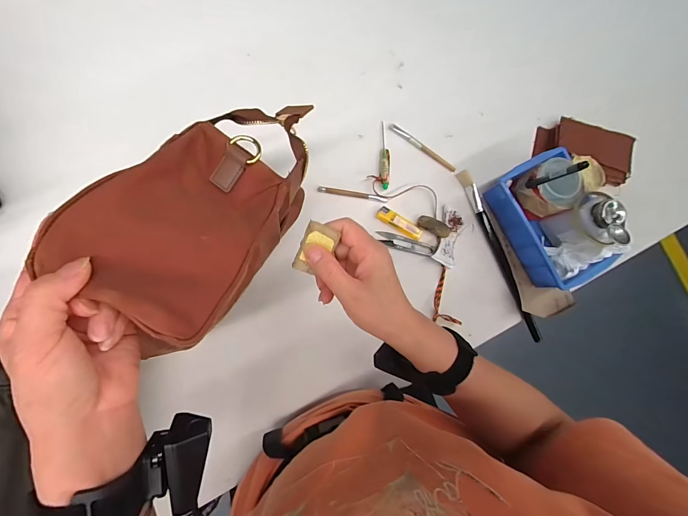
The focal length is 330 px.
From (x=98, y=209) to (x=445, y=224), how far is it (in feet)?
1.483

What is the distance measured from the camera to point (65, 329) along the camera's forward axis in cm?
19.7

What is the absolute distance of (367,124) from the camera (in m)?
0.544

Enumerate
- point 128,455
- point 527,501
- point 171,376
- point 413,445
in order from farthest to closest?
point 171,376
point 413,445
point 128,455
point 527,501

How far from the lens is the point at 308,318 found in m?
0.477

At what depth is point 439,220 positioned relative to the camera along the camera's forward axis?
538 millimetres

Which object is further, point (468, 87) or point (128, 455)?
point (468, 87)

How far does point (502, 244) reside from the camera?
1.786 ft

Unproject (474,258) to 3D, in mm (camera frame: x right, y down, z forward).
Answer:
(215, 0, 540)

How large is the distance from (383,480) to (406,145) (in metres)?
0.466

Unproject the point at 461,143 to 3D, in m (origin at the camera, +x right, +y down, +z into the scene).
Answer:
(0.202, -0.196, 0.564)

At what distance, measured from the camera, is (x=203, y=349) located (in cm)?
46.9

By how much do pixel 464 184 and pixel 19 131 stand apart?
67.4cm

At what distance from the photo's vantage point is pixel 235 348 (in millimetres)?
479

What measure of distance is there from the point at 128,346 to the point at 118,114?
0.435m

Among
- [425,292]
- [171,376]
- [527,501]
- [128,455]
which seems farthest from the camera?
[425,292]

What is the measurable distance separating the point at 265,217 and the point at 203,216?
52 mm

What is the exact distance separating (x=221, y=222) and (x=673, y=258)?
193.0cm

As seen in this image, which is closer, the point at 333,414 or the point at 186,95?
the point at 333,414

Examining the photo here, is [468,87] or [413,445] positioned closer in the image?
[413,445]

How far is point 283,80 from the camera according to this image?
1.783ft

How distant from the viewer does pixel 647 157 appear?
722 millimetres

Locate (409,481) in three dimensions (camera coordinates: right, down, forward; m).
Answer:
(0.046, 0.156, 0.229)
